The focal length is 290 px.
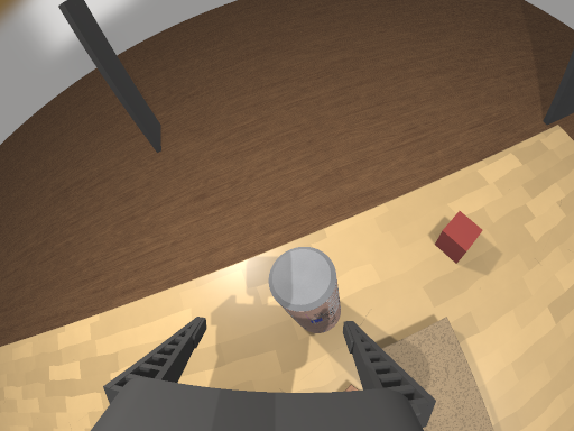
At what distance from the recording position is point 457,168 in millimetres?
1228

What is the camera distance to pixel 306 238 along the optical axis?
381mm

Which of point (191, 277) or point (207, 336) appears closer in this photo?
point (207, 336)

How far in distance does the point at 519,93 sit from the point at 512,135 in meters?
0.513

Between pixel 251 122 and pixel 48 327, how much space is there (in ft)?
5.826

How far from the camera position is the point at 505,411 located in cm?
21.0

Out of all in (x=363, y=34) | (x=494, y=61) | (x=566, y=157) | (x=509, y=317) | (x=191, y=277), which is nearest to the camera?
(x=509, y=317)

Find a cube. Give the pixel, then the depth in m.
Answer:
[457,237], 0.296 m

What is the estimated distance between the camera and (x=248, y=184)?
1.426m

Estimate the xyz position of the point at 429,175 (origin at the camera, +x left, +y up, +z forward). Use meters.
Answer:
(-0.673, 0.187, 1.242)

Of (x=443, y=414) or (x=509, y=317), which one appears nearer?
(x=443, y=414)

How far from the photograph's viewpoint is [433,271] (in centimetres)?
32.1

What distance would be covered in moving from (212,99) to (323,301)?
79.22 inches

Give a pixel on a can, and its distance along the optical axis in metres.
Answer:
(306,287), 0.210 metres

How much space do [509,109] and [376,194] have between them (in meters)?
1.160

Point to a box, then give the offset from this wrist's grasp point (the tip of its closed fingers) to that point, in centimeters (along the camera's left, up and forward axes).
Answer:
(443, 377), offset (-16.5, -10.4, 8.2)

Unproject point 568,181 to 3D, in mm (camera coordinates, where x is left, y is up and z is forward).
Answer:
(-483, 59, 326)

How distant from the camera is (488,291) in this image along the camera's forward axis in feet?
0.951

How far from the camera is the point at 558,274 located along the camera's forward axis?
0.268 m

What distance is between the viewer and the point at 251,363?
0.310 m
